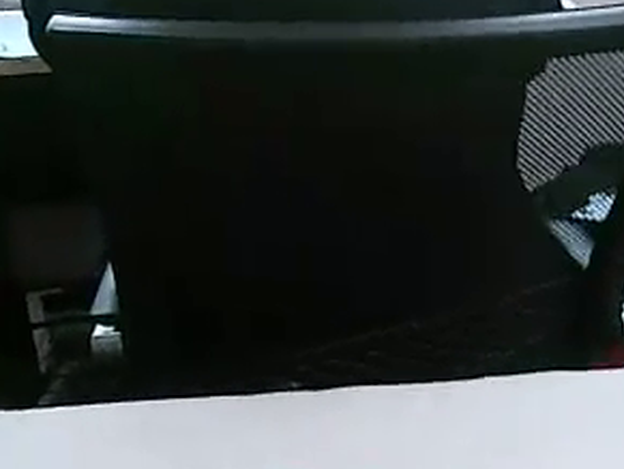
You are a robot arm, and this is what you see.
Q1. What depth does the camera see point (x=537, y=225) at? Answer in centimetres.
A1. 78.9

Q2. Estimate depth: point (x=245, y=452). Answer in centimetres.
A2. 46.9

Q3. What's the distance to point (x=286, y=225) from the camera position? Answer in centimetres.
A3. 77.3

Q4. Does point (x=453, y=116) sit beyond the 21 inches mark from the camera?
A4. yes

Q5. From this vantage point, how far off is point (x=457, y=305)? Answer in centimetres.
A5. 80.8

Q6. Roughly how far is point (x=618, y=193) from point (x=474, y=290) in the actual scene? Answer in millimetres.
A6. 132

